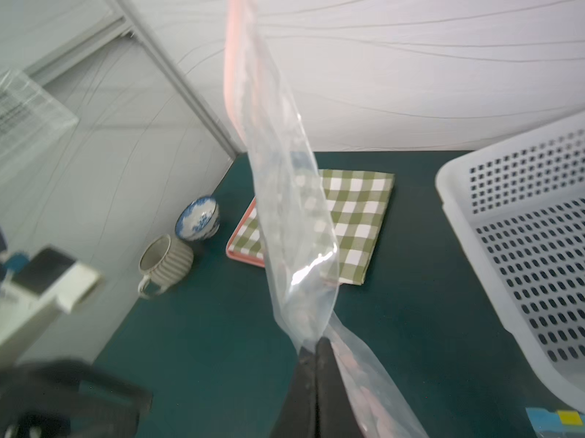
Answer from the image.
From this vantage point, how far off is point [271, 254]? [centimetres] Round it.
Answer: I'd say 11cm.
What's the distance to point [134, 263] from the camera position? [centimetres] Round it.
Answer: Roughly 65cm.
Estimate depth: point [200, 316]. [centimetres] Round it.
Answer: Estimated at 51cm.
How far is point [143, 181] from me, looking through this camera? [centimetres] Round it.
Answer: It's about 65cm away.
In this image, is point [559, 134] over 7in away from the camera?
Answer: yep
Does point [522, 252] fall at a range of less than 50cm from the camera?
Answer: yep
